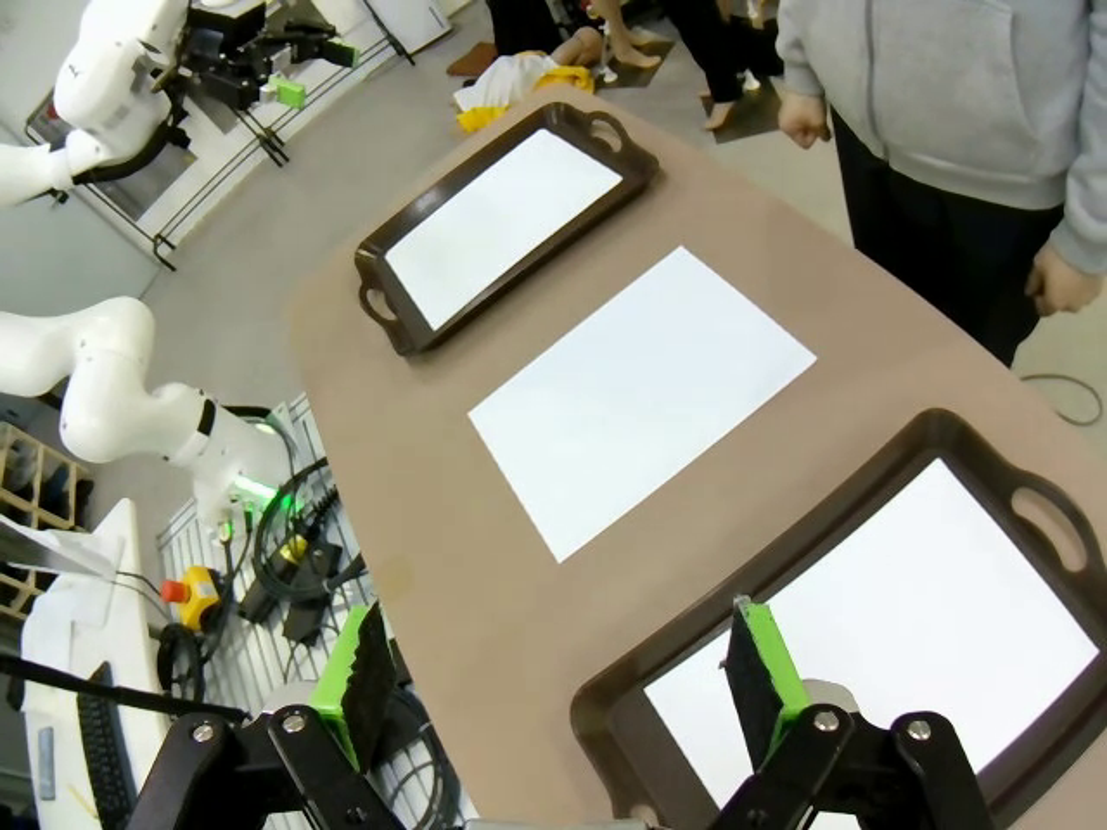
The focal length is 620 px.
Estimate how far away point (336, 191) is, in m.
2.935
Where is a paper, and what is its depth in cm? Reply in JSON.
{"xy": [628, 398], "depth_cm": 59.0}
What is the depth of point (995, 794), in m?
0.301
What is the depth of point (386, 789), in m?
0.654
